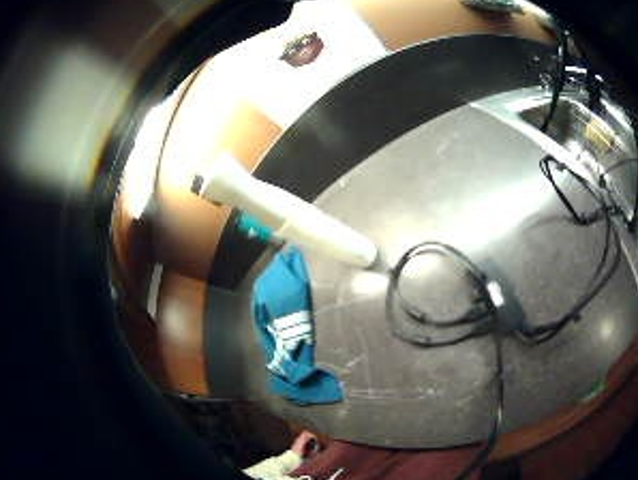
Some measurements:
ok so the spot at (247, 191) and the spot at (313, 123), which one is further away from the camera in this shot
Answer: The spot at (313, 123).
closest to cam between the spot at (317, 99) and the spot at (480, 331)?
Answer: The spot at (480, 331).
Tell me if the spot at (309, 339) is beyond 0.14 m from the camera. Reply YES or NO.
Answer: YES.
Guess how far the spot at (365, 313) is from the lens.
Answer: 0.260 m.
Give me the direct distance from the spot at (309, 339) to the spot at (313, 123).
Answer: 0.487 m.
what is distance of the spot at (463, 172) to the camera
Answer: 0.208 m.
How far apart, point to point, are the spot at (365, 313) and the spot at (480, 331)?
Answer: 0.176 m.
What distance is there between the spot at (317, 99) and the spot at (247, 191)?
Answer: 0.309 m.
